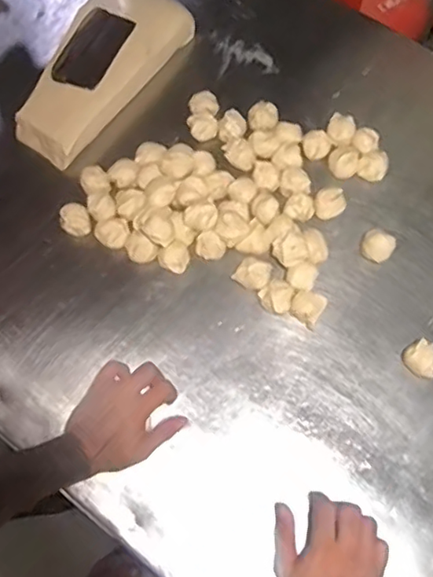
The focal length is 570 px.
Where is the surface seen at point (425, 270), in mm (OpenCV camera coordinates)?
(280, -26, 751)

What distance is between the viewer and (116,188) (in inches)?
31.79

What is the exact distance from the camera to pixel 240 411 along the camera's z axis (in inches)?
27.90

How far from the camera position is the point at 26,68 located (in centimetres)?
88.6

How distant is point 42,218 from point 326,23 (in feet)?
1.896

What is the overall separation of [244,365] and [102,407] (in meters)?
0.183

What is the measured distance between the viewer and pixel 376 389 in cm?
71.0

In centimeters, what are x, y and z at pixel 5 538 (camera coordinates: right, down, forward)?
(-48.3, 56.9, 135.9)

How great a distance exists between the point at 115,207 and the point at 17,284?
165 mm

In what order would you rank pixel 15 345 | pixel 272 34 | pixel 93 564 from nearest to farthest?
pixel 15 345 → pixel 272 34 → pixel 93 564

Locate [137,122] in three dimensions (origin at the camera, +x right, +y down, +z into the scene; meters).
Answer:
(-0.126, -0.267, 0.900)

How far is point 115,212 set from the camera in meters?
0.780

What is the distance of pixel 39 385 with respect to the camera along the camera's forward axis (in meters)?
0.719

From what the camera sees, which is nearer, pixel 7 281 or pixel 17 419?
pixel 17 419

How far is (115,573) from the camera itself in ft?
4.357

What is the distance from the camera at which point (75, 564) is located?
4.448 feet

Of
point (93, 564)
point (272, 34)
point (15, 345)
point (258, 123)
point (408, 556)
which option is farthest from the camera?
point (93, 564)

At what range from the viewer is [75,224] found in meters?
0.771

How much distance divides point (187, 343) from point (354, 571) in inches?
12.48

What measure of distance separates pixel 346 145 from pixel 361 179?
0.054 meters

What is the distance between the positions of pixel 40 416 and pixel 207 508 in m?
0.226

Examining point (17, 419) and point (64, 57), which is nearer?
point (17, 419)

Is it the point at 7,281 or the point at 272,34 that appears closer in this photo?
the point at 7,281
